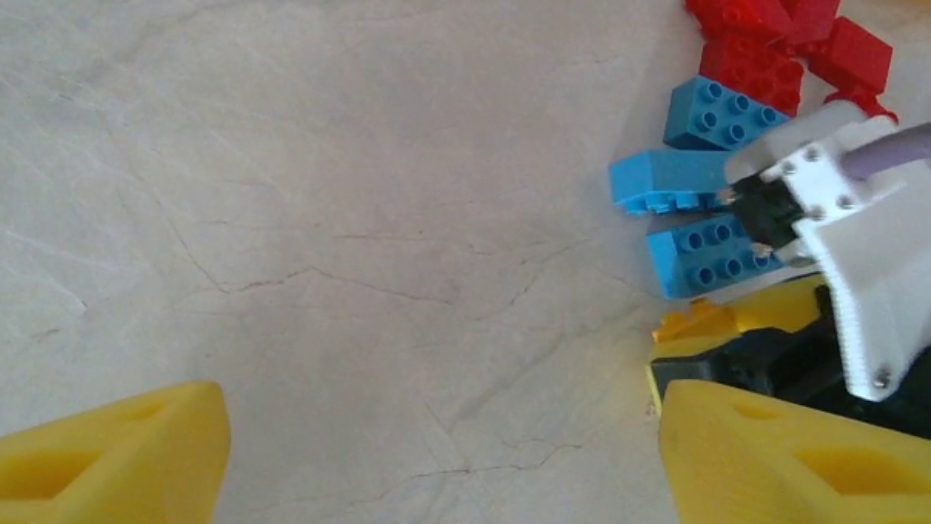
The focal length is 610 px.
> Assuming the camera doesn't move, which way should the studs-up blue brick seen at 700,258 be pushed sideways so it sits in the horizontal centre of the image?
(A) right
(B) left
B
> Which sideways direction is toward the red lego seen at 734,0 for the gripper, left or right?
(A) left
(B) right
B
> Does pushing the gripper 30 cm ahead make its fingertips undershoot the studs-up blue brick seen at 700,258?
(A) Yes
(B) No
B
